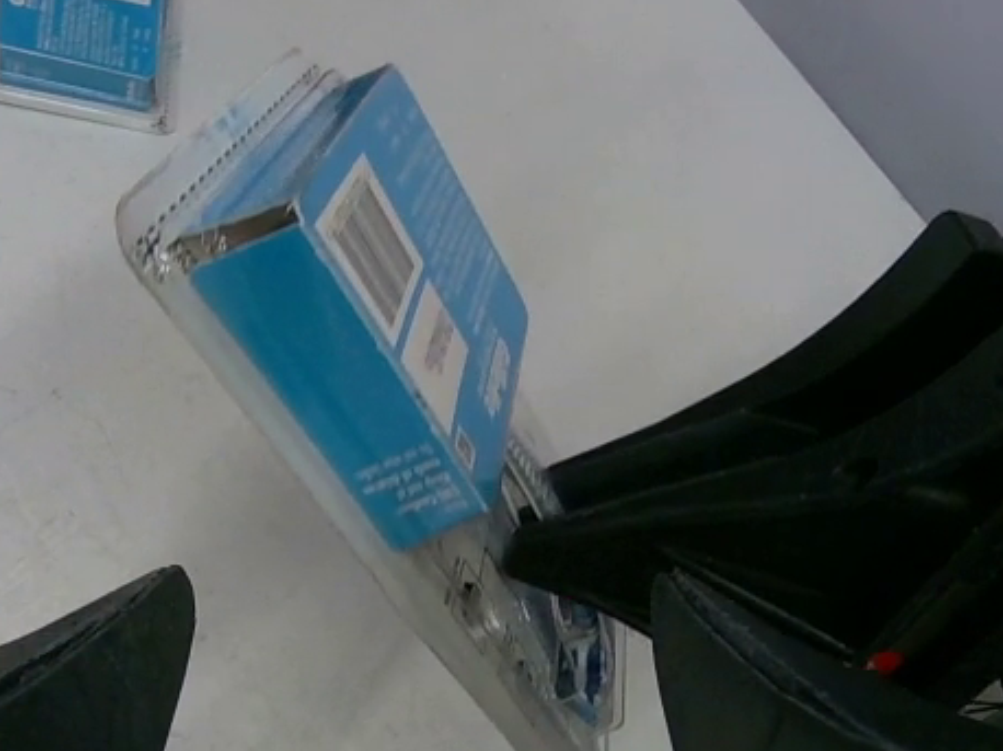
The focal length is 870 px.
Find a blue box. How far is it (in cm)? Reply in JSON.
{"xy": [362, 285], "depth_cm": 14.2}
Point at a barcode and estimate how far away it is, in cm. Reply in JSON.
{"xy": [366, 237], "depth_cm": 15.0}
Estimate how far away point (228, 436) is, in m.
0.388
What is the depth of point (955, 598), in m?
0.174
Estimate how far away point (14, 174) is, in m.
0.385
